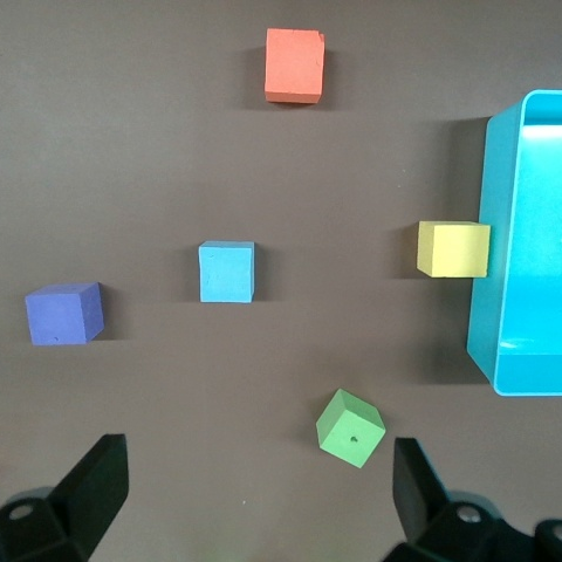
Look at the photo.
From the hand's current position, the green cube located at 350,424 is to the right.
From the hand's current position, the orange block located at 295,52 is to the right.
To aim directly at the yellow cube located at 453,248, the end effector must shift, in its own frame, up.
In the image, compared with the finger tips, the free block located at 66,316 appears higher.
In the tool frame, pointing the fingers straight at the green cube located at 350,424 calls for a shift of 8.3 cm to the right and 15.6 cm down.
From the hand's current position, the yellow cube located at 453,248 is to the right.
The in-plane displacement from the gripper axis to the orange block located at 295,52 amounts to 1.5 cm to the right and 26.0 cm up.
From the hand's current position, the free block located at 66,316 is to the left.
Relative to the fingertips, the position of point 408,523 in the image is lower.
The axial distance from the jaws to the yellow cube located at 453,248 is 35.2 cm.
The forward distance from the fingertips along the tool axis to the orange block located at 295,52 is 33.0 cm.
